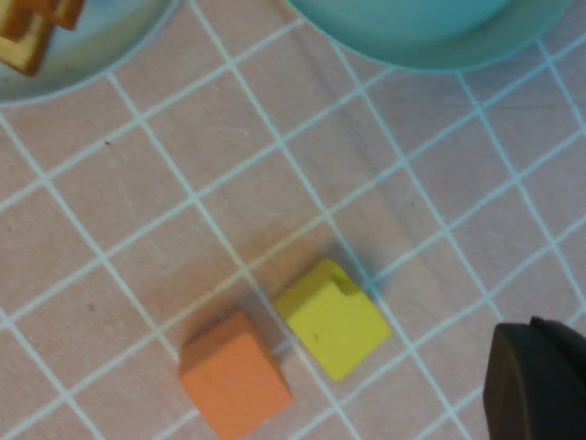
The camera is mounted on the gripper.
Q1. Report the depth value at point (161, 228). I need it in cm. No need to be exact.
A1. about 27 centimeters

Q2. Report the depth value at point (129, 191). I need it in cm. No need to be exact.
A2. about 26 centimeters

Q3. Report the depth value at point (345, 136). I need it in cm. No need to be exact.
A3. about 28 centimeters

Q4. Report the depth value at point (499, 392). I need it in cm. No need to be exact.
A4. about 11 centimeters

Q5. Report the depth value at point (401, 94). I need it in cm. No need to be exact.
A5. about 29 centimeters

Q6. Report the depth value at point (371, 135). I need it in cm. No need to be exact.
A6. about 29 centimeters

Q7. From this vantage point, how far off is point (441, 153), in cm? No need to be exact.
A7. about 29 centimeters

